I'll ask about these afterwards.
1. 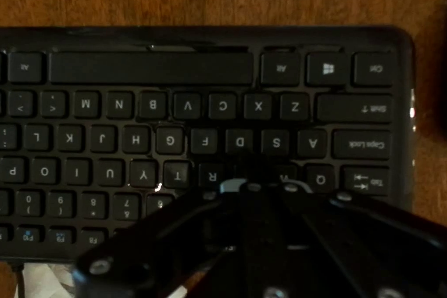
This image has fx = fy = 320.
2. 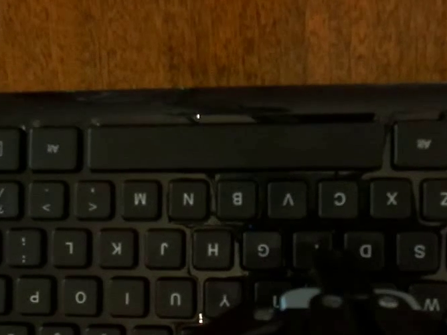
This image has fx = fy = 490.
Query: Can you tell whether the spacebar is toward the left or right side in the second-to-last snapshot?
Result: left
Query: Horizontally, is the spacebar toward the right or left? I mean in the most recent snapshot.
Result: right
